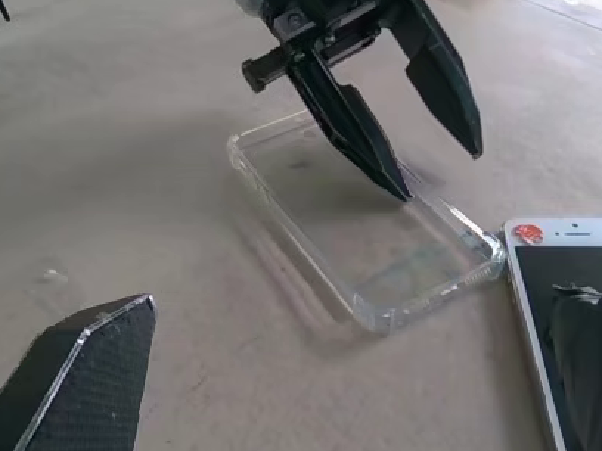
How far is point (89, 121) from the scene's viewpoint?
0.29m

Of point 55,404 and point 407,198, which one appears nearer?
point 55,404

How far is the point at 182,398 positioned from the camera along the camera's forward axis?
18.2cm

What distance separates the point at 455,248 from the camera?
0.748 ft

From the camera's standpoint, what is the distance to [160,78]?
322mm

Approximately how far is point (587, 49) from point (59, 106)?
0.923 ft

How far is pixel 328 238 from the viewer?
0.23 m

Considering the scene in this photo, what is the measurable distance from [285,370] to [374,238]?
0.07 meters

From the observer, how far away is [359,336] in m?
0.20

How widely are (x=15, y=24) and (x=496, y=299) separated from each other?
33.8cm

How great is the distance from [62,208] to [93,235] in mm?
24

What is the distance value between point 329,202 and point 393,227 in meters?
0.03

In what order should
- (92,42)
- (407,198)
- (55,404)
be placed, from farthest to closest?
(92,42) > (407,198) > (55,404)

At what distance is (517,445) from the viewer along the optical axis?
0.17m

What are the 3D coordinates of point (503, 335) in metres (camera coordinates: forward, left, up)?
(0.198, -0.069, -0.038)

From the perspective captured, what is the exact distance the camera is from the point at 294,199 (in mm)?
250

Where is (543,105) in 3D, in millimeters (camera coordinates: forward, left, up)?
(294, -120, 59)

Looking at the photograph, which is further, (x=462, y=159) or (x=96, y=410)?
(x=462, y=159)

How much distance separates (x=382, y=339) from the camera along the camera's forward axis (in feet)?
0.65

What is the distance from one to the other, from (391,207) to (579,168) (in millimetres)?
87

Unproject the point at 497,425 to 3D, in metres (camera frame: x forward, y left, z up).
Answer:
(0.173, -0.060, -0.061)

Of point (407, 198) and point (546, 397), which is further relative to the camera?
point (407, 198)

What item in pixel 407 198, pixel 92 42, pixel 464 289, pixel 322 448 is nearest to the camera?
pixel 322 448
